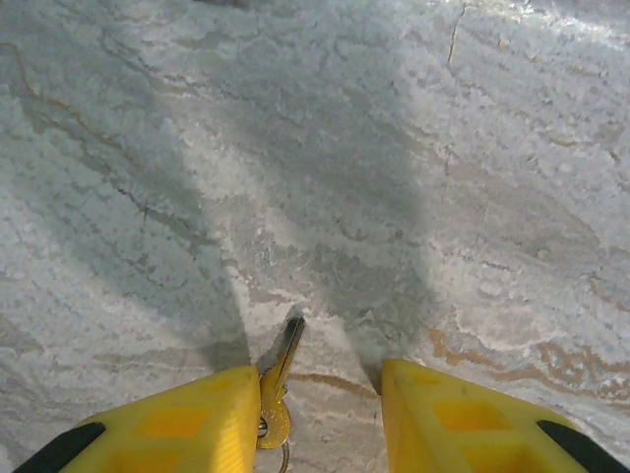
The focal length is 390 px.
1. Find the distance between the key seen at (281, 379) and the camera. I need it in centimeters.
9.6 centimeters
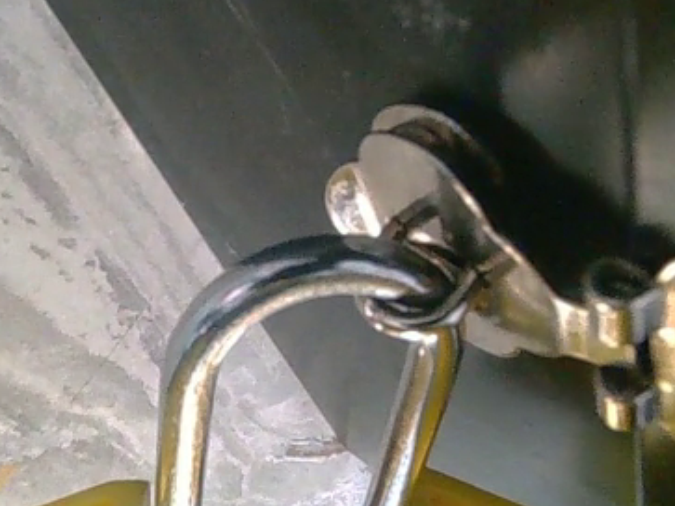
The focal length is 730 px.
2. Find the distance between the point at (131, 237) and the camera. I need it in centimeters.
10.4 centimeters
